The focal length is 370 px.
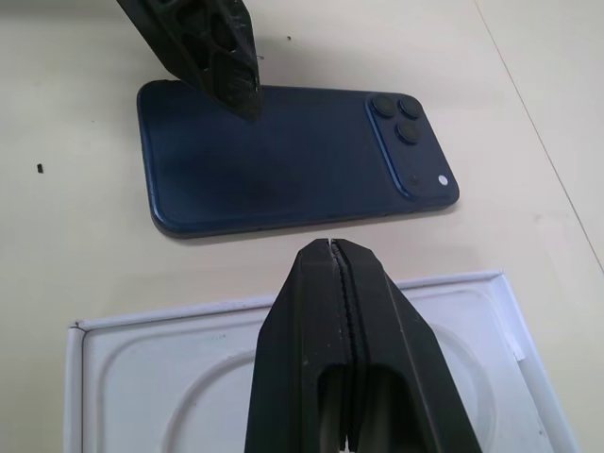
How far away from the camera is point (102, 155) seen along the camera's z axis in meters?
0.153

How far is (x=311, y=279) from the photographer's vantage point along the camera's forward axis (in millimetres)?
72

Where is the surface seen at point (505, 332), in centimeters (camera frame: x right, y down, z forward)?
(9.9, 5.1, 17.5)

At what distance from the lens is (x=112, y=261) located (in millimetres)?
139

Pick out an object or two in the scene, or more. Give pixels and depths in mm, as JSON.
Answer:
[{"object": "flat white insert", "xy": [190, 378], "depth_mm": 125}]

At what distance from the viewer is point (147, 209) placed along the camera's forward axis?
0.150 metres

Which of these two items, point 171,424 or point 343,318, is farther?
point 171,424

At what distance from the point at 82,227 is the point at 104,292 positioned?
2.8 cm

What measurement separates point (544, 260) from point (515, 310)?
0.182 feet

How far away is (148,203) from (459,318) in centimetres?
14.6

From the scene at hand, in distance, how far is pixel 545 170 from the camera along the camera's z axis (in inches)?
9.89

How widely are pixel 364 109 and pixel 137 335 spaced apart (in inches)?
6.36

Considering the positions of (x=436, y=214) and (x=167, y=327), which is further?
(x=436, y=214)

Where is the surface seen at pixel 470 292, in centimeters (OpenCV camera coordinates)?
(8.5, 3.2, 18.2)

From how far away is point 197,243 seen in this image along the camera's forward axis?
0.151m

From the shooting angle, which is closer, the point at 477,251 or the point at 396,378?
the point at 396,378

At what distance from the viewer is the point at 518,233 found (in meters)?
0.213

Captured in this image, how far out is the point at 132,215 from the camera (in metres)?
0.148
